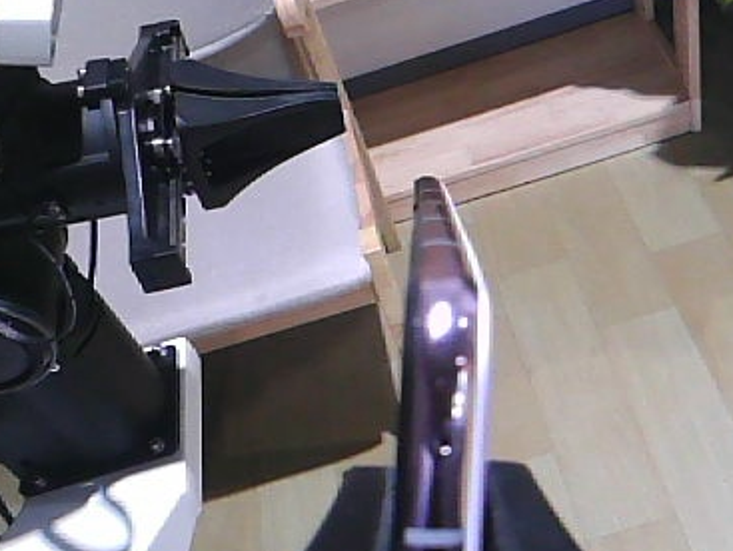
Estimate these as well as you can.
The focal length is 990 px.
Find the distance between the point at (334, 276) and the camera. Round it.

116 centimeters

In this picture, how far from the camera is the point at (578, 176)? Round it.

174 centimeters

In this picture, how far from the camera is the point at (380, 284)? Round it.

118 centimeters

Determine the additional camera distance of the point at (728, 218) over the point at (54, 112). Round it.

116 centimeters

the camera and the point at (524, 530) less than 20 centimeters apart?

yes

How far from the camera would you say the point at (228, 48) is? Round it.

132 centimeters

